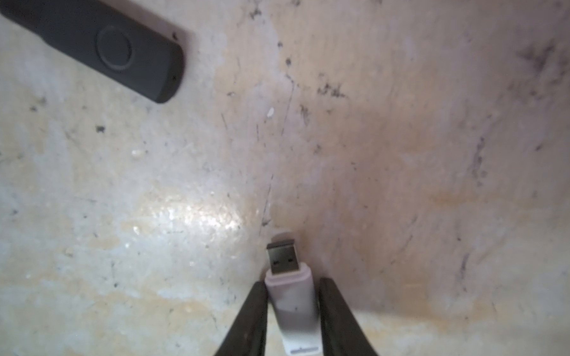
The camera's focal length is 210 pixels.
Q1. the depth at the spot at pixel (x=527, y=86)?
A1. Roughly 0.071 metres.

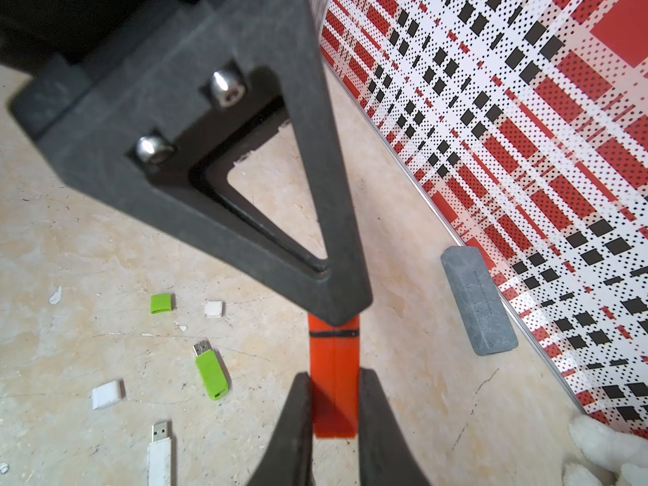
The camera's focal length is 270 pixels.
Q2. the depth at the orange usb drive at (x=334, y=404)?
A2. Roughly 0.094 metres.

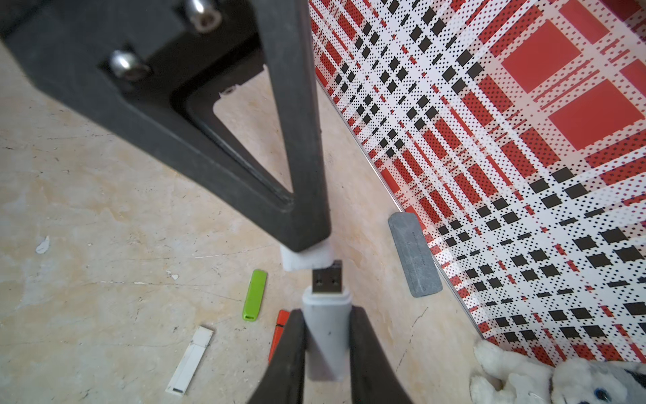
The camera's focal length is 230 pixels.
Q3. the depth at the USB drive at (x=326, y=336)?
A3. Roughly 0.090 metres.

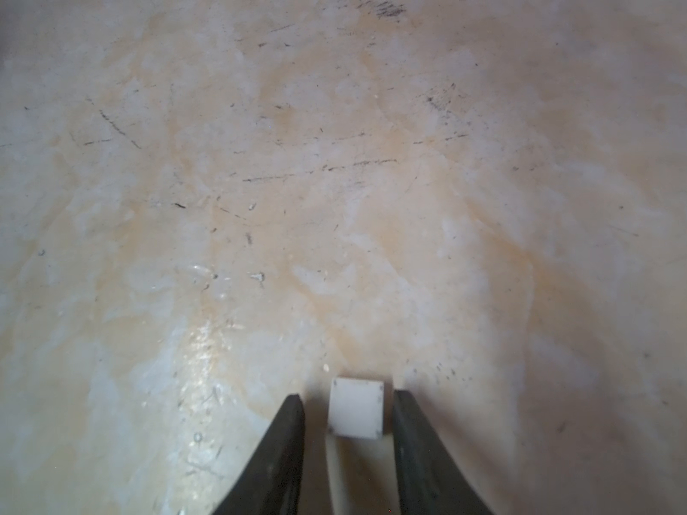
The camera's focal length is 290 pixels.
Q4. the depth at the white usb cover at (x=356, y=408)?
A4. Roughly 0.098 metres.

